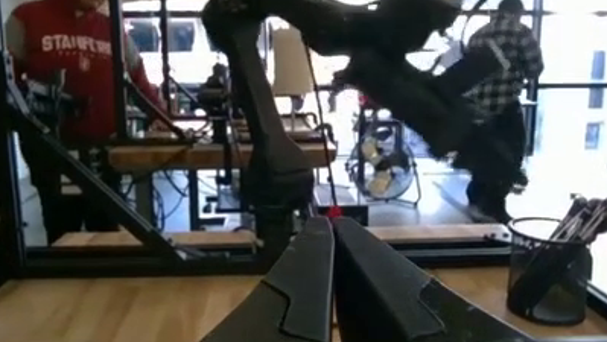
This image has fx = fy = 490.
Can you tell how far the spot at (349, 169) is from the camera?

Around 3.83 m.

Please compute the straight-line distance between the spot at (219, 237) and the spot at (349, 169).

approx 3.08 m

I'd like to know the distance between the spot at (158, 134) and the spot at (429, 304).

I'd say 1.93 m.

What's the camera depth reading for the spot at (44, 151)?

I'd say 0.64 m.

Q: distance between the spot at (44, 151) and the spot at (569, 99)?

I get 4.52 m.

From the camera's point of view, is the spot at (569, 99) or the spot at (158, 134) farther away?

The spot at (569, 99) is farther.

